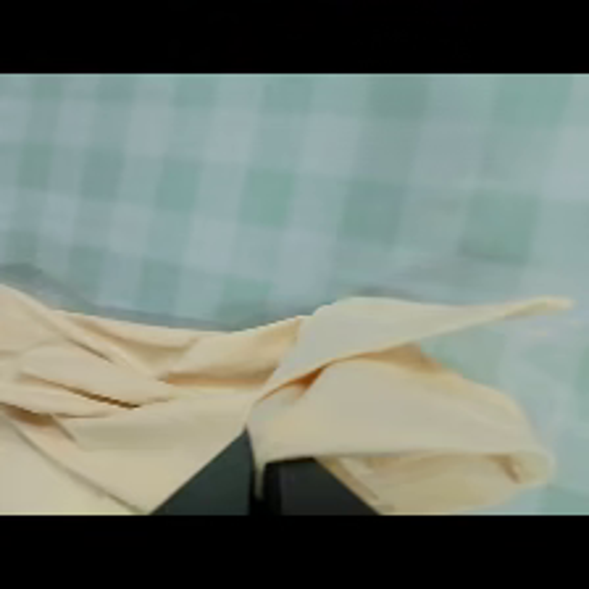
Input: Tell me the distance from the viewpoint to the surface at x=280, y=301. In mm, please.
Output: 415
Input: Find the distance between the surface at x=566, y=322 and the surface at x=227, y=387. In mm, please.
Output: 201
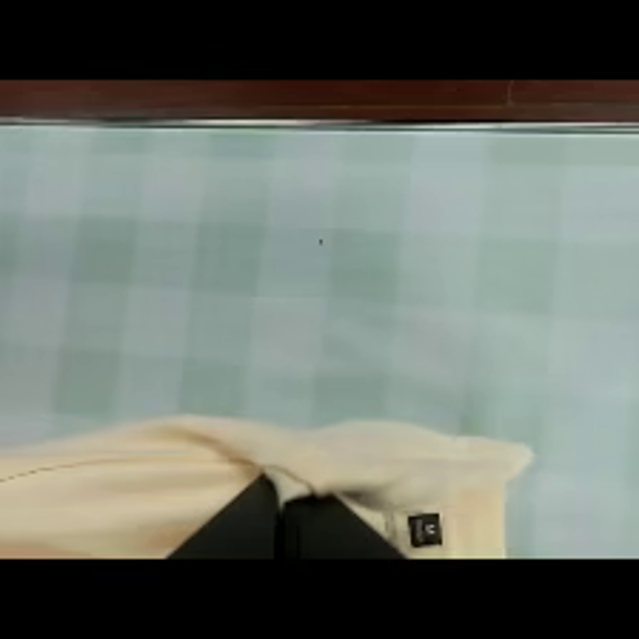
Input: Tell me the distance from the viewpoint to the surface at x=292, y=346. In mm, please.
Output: 366
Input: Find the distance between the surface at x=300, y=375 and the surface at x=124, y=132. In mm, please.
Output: 186
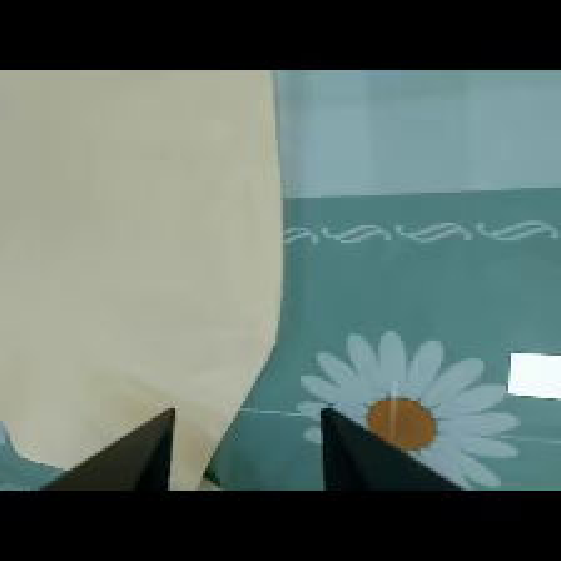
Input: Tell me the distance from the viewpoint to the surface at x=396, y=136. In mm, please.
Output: 260
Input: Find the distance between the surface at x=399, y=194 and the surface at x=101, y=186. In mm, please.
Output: 161
